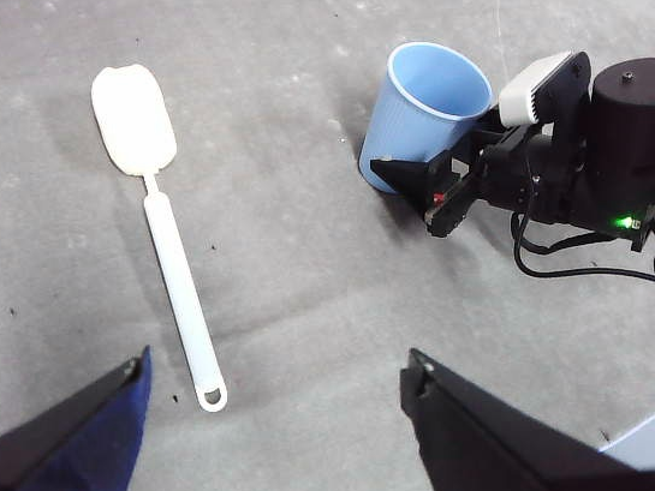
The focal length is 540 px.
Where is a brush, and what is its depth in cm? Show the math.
Pixel: (168, 252)
Opposite edges: (117, 68), (224, 406)
Span in the image = sqrt((224 - 117)^2 + (406 - 68)^2) = 355 px
Physical span: about 26.9 cm
Distance = focal length * physical span / span in the image = 540 * 26.9 / 355 = 40.9 cm
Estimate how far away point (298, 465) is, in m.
0.352
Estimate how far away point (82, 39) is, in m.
0.515
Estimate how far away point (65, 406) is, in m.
0.101
